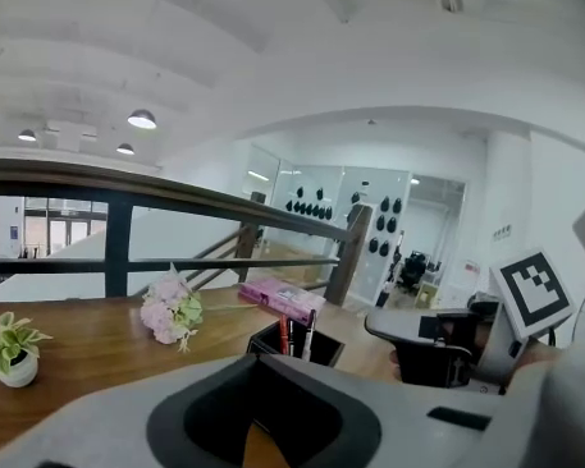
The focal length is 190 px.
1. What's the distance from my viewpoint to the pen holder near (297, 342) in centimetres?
Around 24 cm.
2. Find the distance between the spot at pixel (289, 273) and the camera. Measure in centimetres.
Around 334 cm.
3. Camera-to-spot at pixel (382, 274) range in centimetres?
Around 334 cm.
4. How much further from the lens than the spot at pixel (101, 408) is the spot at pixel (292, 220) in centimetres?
Around 82 cm.
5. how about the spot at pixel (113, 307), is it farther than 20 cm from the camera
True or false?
True.
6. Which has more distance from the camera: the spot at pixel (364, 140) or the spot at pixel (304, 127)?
The spot at pixel (364, 140).
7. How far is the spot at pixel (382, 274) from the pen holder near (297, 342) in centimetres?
Around 353 cm.
